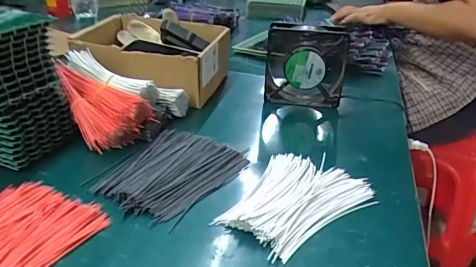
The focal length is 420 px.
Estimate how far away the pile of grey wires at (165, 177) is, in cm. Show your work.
Opposite edges: (82, 183), (248, 161)
True span ≈ 19.4 cm
Apparent span = √((248 − 82)² + (183 − 161)²) = 167 px
Distance = focal length × true span / apparent span = 420 × 19.4 / 167 = 48.8 cm
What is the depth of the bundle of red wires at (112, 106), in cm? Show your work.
Opposite edges: (54, 60), (101, 154)
True span ≈ 13.9 cm
Apparent span = √((101 − 54)² + (154 − 60)²) = 105 px
Distance = focal length × true span / apparent span = 420 × 13.9 / 105 = 55.6 cm
